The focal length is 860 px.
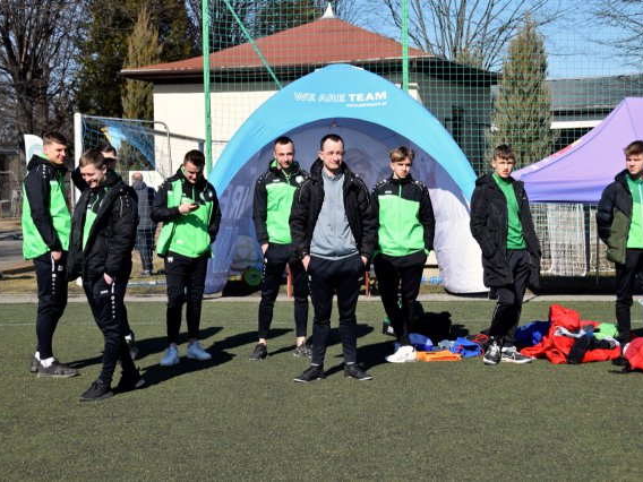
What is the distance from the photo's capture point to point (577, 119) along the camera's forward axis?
16984mm

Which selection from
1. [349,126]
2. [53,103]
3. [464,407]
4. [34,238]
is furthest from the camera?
[53,103]

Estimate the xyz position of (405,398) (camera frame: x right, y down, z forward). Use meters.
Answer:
(0.58, 1.09, 5.93)

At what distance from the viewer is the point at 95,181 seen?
6.06 meters

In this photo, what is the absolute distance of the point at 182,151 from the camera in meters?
18.4

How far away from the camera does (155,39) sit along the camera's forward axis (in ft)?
90.0

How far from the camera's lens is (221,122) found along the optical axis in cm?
1820

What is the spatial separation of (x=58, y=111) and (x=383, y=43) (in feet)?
71.6

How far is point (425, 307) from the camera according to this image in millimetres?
10281

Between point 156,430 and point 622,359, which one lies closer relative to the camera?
point 156,430

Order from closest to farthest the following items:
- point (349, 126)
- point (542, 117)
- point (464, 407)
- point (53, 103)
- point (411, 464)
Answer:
point (411, 464) < point (464, 407) < point (349, 126) < point (542, 117) < point (53, 103)

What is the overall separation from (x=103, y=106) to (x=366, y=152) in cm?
2260

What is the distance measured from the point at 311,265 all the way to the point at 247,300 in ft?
16.2

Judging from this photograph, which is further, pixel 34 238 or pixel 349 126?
pixel 349 126

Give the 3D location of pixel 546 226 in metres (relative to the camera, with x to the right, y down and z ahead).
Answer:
(3.64, -0.23, 13.88)

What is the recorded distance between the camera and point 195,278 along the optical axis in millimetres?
7258

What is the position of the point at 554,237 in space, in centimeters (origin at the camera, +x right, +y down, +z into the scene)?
(367, -6, 1350)

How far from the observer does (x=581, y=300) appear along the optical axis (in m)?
10.7

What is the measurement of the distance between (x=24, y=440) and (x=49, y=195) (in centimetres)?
229

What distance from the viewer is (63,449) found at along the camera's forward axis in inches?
191

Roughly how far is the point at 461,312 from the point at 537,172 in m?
1.92

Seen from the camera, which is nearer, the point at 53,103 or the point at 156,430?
the point at 156,430

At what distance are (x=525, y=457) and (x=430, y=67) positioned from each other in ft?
33.0
